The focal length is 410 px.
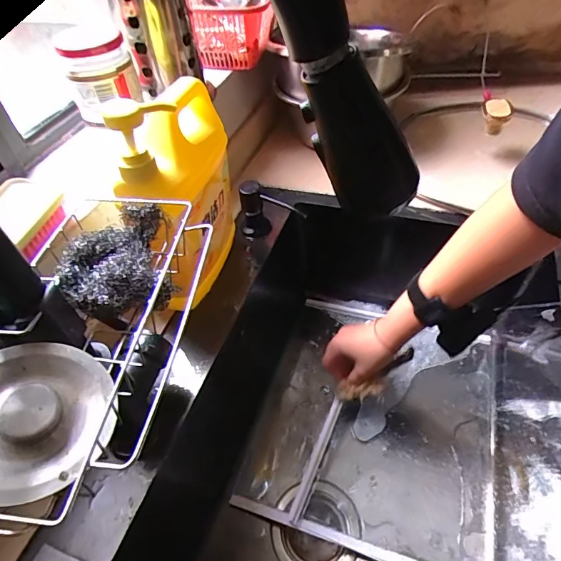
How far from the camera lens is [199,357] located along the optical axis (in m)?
0.449

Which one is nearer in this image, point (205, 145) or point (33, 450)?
point (33, 450)

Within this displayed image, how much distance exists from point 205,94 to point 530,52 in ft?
2.246

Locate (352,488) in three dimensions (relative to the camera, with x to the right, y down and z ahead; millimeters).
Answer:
(95, 273, 535)

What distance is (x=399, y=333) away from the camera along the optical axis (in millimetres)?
479

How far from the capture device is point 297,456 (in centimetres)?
57.3

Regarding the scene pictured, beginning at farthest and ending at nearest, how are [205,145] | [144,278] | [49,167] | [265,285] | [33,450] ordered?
[265,285] > [49,167] > [205,145] > [144,278] > [33,450]

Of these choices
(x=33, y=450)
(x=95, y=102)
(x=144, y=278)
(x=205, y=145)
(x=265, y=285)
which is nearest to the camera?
(x=33, y=450)

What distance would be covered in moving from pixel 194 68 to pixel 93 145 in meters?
0.163

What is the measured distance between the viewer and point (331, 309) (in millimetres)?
724

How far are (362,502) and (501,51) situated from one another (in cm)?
80.9

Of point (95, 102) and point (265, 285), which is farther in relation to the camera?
point (265, 285)

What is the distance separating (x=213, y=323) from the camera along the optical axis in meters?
0.476

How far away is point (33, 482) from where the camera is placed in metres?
0.200

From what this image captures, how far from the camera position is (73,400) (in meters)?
0.233

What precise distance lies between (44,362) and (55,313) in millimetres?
33

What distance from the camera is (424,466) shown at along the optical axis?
54.6cm

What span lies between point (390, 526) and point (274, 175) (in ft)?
1.689

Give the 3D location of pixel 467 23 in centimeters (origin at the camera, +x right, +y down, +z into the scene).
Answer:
(33.6, -46.0, 73.1)

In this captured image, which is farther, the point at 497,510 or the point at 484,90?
the point at 484,90

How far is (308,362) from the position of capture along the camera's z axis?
2.167ft

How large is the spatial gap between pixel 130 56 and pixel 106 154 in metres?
0.116

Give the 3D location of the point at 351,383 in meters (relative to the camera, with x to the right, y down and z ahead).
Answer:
(0.097, 0.141, 0.556)
